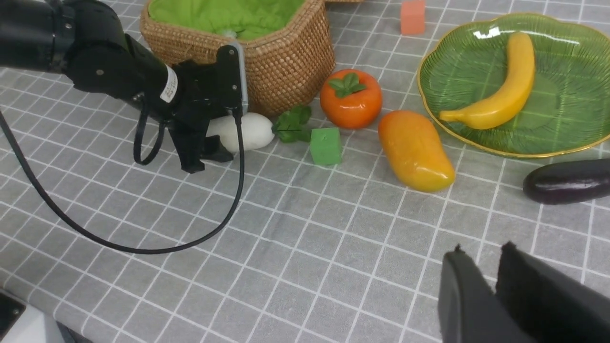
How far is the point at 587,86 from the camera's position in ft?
1.815

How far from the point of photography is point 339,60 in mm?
681

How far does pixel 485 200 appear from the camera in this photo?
494 millimetres

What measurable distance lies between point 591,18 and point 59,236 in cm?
80.8

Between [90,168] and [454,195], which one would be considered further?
[90,168]

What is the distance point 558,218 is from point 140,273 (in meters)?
0.483

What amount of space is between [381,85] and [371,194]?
0.188 m

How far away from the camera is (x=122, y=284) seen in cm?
52.6

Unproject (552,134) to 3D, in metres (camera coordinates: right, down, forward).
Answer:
(0.288, -0.054, 0.526)

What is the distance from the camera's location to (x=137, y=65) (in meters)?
0.410

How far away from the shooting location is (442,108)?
0.576 m

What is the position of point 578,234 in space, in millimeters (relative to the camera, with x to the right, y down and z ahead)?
(274, 57, 450)

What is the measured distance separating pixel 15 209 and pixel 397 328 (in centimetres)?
56.8

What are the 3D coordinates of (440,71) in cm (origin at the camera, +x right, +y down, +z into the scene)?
(17.3, -14.9, 59.9)

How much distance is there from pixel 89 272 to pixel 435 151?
1.471 ft

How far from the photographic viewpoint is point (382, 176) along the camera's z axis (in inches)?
21.26

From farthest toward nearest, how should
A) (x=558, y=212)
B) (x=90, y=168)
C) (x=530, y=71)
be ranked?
(x=90, y=168) > (x=530, y=71) > (x=558, y=212)

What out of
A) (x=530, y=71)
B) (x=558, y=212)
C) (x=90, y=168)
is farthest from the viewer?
(x=90, y=168)

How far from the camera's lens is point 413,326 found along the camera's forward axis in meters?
0.431

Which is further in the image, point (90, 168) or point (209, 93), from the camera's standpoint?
point (90, 168)

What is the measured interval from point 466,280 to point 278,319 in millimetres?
397

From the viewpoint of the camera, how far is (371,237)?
1.624 feet

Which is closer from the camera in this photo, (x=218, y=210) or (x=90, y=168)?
(x=218, y=210)
